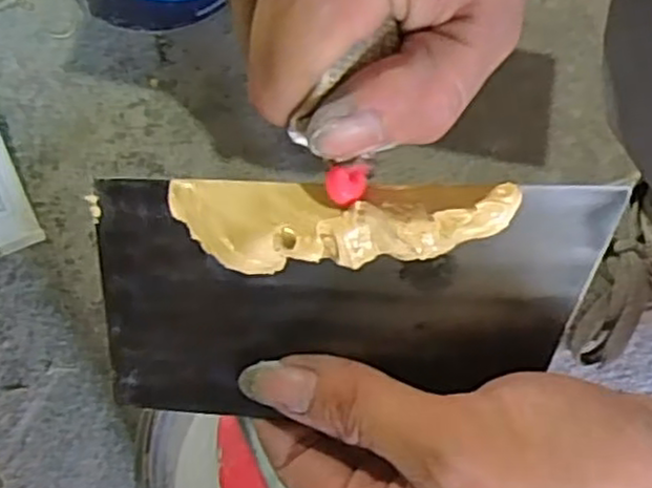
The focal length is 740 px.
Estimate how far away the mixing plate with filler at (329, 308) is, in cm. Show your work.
Edge pixels: (96, 243), (607, 247)
Actual size ≈ 14.4 cm
Apparent size = sqrt((607 - 96)^2 + (247 - 243)^2) = 511 px
Depth = focal length * actual size / apparent size = 740 * 14.4 / 511 = 20.9 cm
